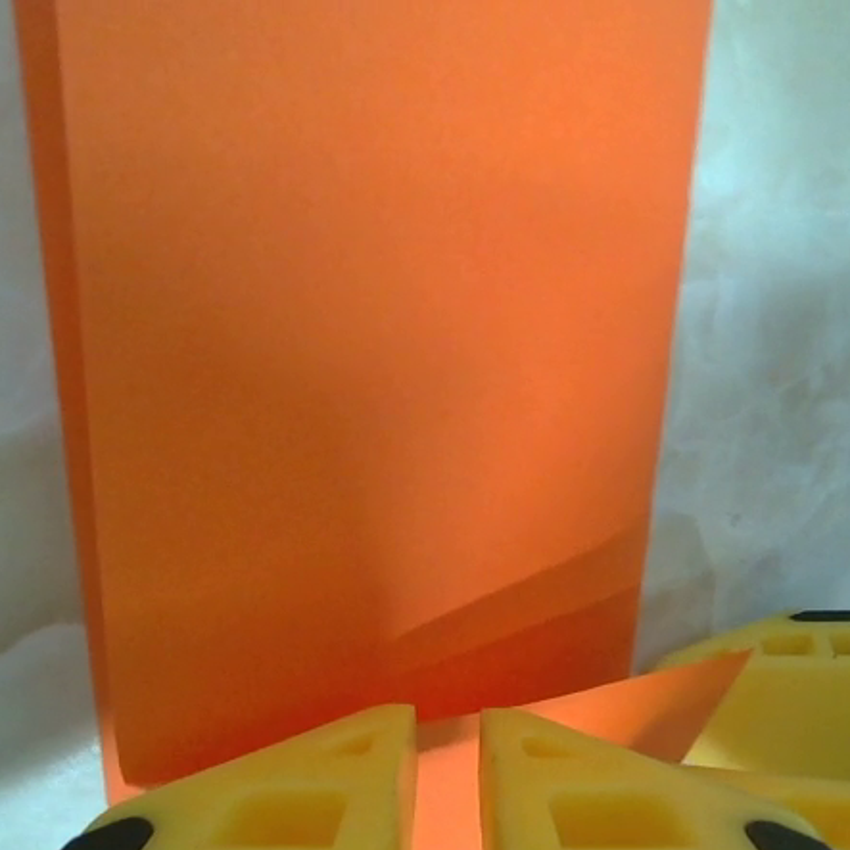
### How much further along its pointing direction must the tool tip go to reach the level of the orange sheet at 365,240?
0.035m

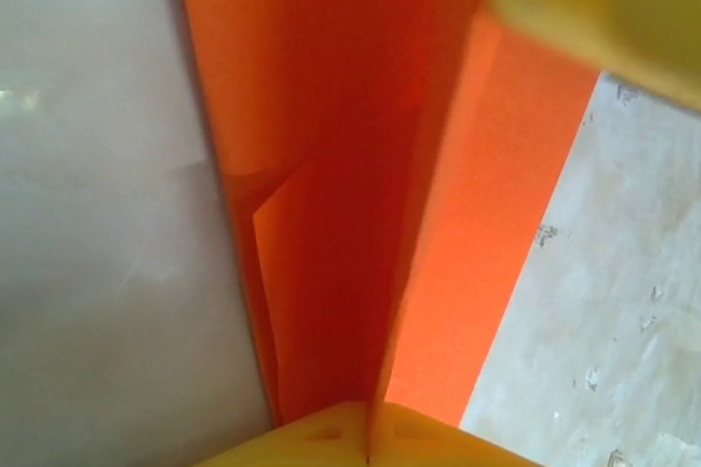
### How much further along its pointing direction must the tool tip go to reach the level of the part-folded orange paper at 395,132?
0.016m

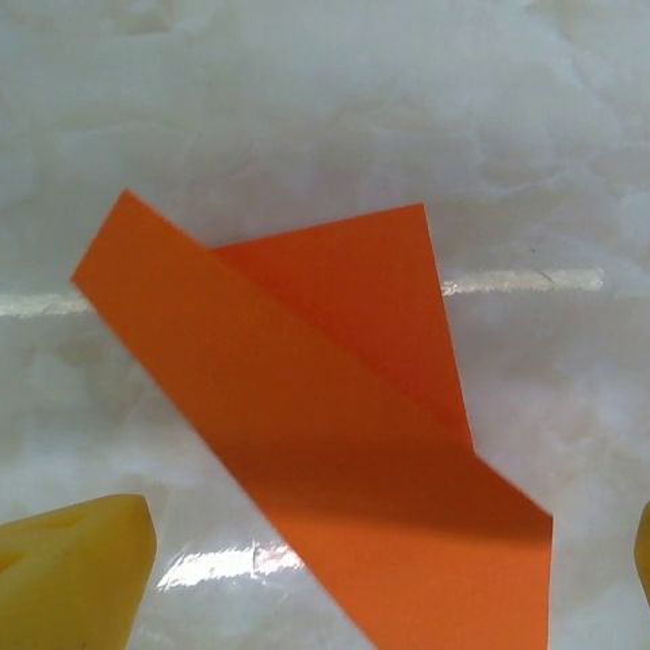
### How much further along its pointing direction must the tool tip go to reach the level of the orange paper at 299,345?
0.015m

